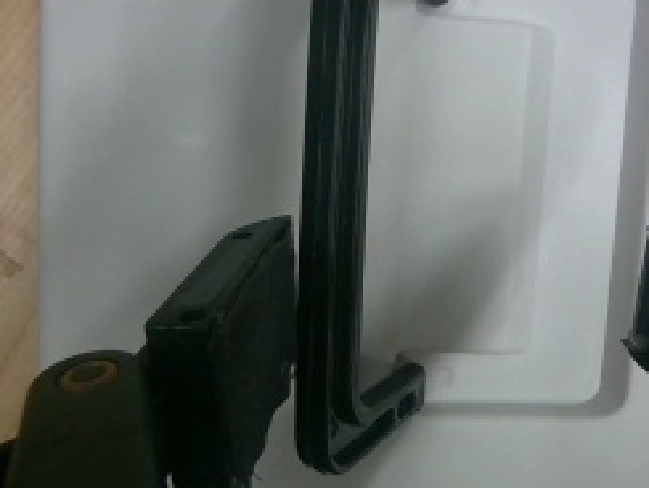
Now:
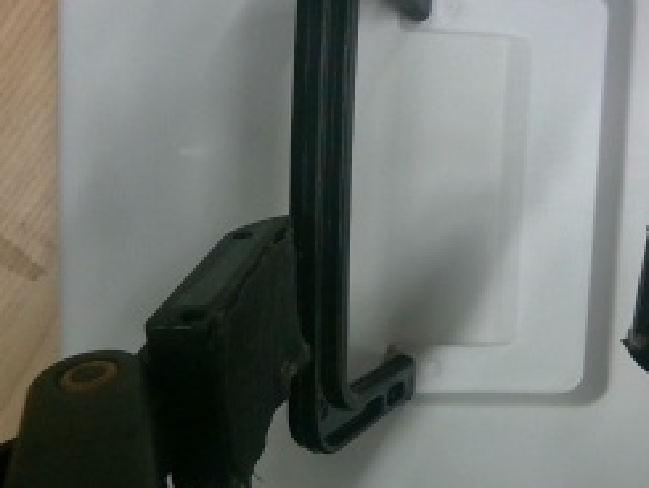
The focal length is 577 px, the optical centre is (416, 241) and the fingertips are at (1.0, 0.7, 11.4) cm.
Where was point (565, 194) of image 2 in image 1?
[586, 196]
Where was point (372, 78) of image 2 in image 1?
[385, 65]
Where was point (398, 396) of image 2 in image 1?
[408, 407]
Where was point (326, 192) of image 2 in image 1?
[341, 187]
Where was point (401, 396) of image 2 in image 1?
[411, 407]
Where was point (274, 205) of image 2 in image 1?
[275, 204]
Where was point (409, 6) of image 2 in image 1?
out of view
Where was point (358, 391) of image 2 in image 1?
[369, 403]
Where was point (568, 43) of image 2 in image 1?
[593, 34]
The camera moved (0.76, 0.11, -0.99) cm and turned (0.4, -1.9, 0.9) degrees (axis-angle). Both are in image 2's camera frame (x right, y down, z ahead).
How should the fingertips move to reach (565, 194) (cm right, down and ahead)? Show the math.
In image 1: (586, 196)
Lens distortion: small
Without the rotation = (586, 196) rotated by (-0.4, 1.9, -0.9) degrees = (606, 197)
Shift in x = 606 - 565 = 41 px
Pixels from centre = 606 - 416 = 190 px
Depth = (focal length × move right - pixels from centre × move ahead) / shift = (577 × 0.76 - 190 × (-0.99)) / 41 = (438.52 - (-188.1)) / 41 = 626.62 / 41 = 15.3 cm
Right of the camera = (x - centre x) × depth / focal length = (565 - 416) × 15.3 / 577 = 4.0 cm
Down from the camera = (y - centre y) × depth / focal length = (194 - 241) × 15.3 / 577 = -1.2 cm
Offset = (right, down, depth) - fingertips = (4.0, -1.2, 15.3) - (1.0, 0.7, 11.4) = (3.0, -1.9, 3.9) cm
Would the fingertips close on that exact spot? no
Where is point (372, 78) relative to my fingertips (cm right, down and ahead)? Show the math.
In image 1: (385, 65)
Lens distortion: small
Without the rotation = (385, 65) rotated by (-0.4, 1.9, -0.9) degrees = (401, 70)
Shift in x = 401 - 372 = 29 px
Pixels from centre = 401 - 416 = -15 px
Depth = (focal length × move right - pixels from centre × move ahead) / shift = (577 × 0.76 - (-15) × (-0.99)) / 29 = (438.52 - 14.85) / 29 = 423.67 / 29 = 14.6 cm
Right of the camera = (x - centre x) × depth / focal length = (372 - 416) × 14.6 / 577 = -1.1 cm
Down from the camera = (y - centre y) × depth / focal length = (78 - 241) × 14.6 / 577 = -4.1 cm
Offset = (right, down, depth) - fingertips = (-1.1, -4.1, 14.6) - (1.0, 0.7, 11.4) = (-2.1, -4.8, 3.2) cm
Would the fingertips close on that exact spot? no
